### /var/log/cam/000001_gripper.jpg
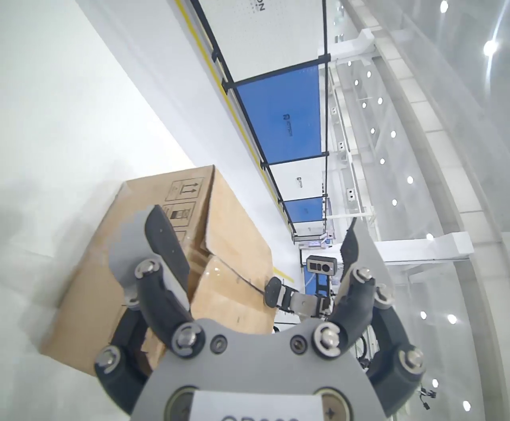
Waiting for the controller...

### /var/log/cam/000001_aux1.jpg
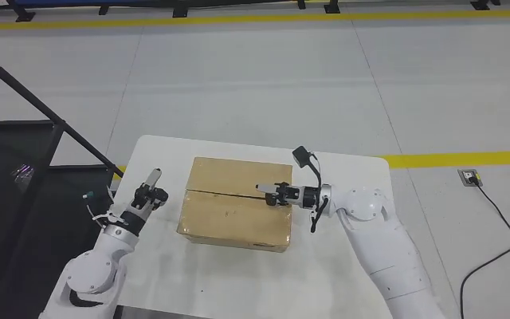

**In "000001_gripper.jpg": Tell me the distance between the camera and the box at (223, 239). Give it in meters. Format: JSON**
{"result_m": 0.24}

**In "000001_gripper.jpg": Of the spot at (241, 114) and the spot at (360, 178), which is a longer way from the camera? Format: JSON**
{"result": "spot at (360, 178)"}

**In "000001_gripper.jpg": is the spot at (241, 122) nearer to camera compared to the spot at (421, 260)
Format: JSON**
{"result": true}

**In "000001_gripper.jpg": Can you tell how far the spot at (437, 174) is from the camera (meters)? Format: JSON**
{"result_m": 4.75}

